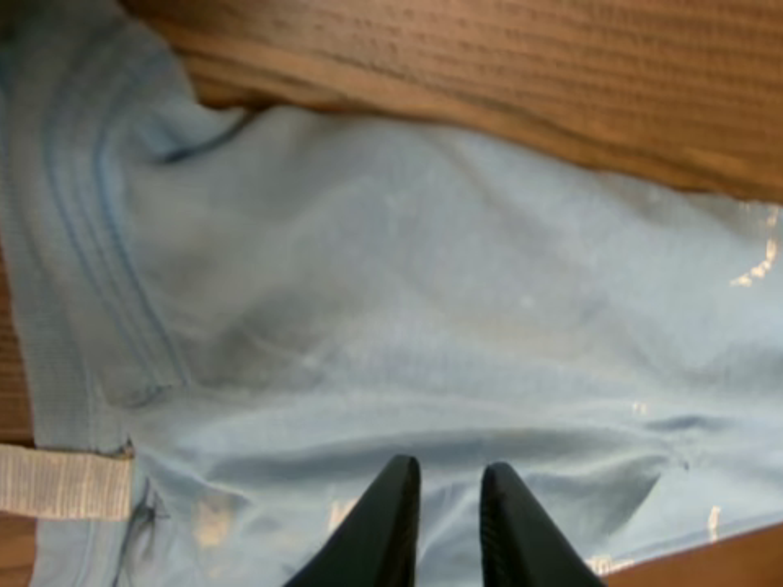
left-right and up-down from the tool axis to the blue cloth near column 327, row 292:
38 millimetres to the left; 1 millimetre up
fingertips to the blue cloth near column 327, row 292 along approach axis:
76 millimetres
